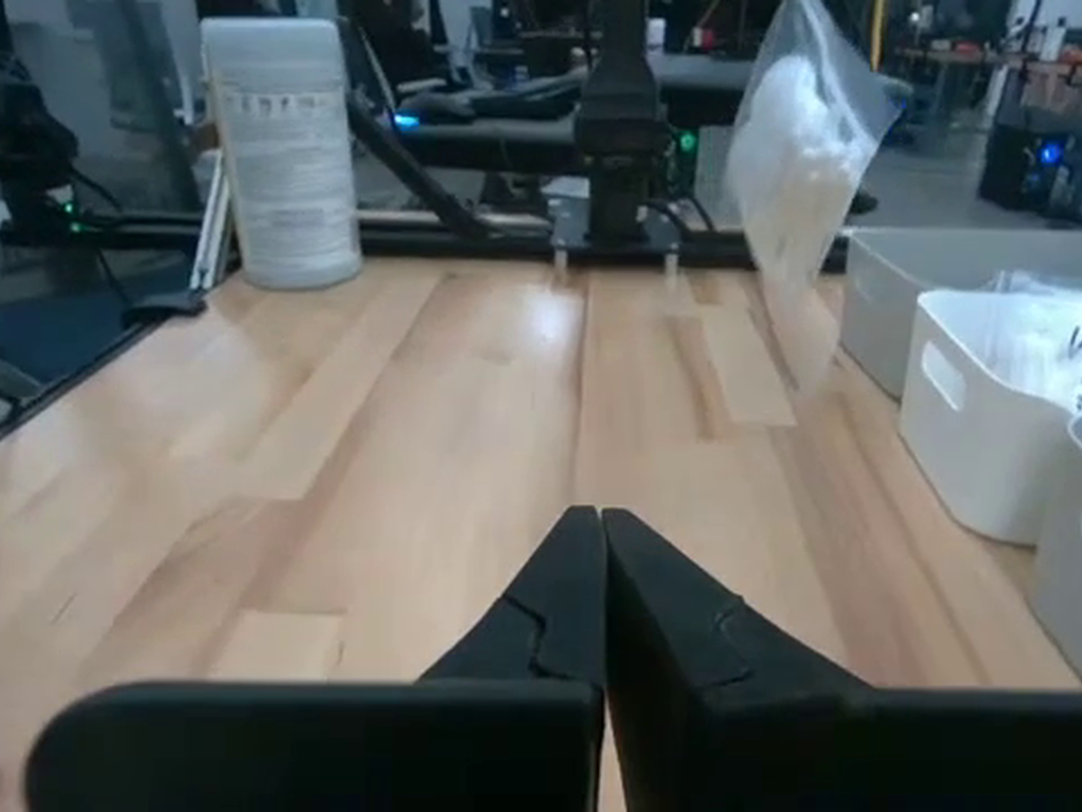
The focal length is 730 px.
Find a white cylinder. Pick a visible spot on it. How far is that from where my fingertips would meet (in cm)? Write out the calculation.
Where the fingertips would meet: at (610, 536), depth ≈ 10.9 cm
White cylinder: at (271, 57), depth ≈ 55.9 cm
Forward = object depth − fingertip depth = 55.9 − 10.9 = 45.0 cm
Right of the fingertips ≈ -21.6 cm
Down from the fingertips ≈ -29.1 cm
Total distance = √(forward² + right² + down²) = √(45.0² + (-21.6)² + (-29.1)²) = 57.8 cm
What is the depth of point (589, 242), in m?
0.71
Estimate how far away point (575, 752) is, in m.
0.03
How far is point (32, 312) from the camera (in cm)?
135.6
